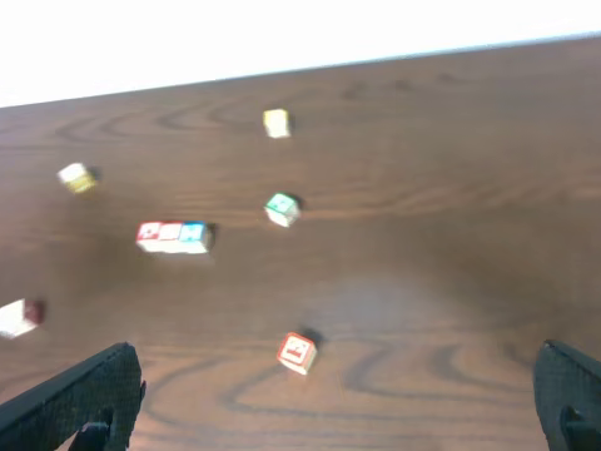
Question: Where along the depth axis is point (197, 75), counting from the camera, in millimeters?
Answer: About 798 millimeters

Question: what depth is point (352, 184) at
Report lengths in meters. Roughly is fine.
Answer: About 0.58 meters

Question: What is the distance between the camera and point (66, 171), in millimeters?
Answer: About 665 millimeters

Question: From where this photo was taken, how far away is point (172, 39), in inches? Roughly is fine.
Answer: About 29 inches

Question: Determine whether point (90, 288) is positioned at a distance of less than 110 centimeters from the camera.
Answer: Yes

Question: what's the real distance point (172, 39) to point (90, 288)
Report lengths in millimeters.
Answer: About 456 millimeters

